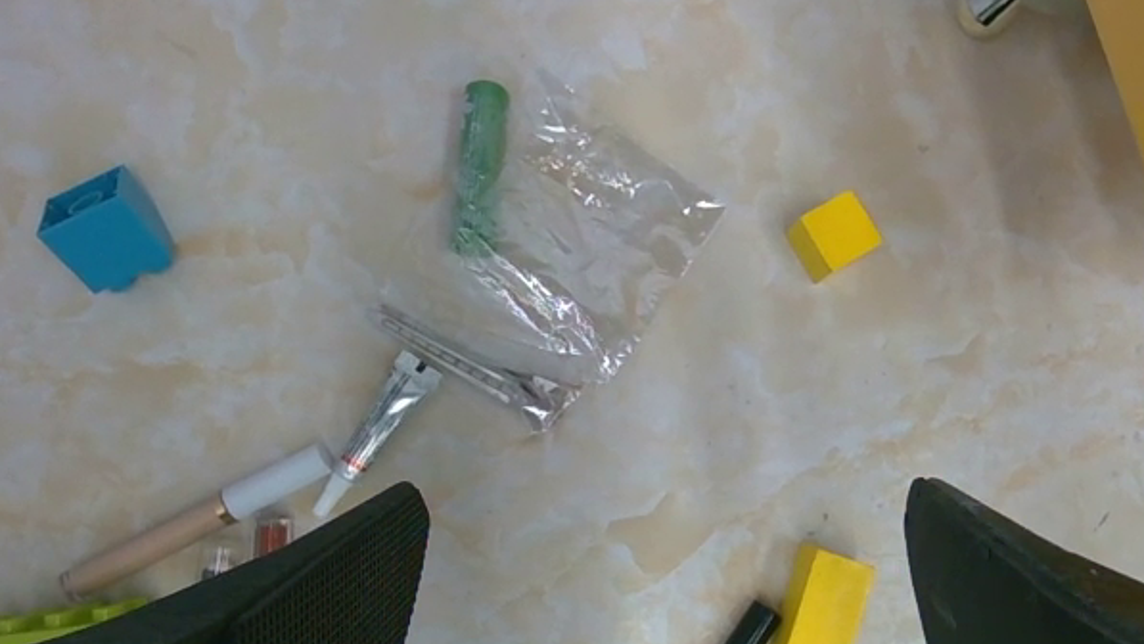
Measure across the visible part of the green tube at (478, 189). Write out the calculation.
Physical size ≈ 7.0 cm
Edge pixels: (474, 256), (487, 80)
Apparent size = √((487 − 474)² + (256 − 80)²) = 176 px
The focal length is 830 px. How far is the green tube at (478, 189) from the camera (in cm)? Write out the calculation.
Depth = focal length × physical size / apparent size = 830 × 7.0 / 176 = 33.0 cm
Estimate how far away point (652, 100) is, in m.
0.35
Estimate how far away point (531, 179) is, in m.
0.34
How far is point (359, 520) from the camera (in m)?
0.12
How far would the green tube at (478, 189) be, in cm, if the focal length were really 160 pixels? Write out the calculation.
Depth = focal length × physical size / apparent size = 160 × 7.0 / 176 = 6.4 cm
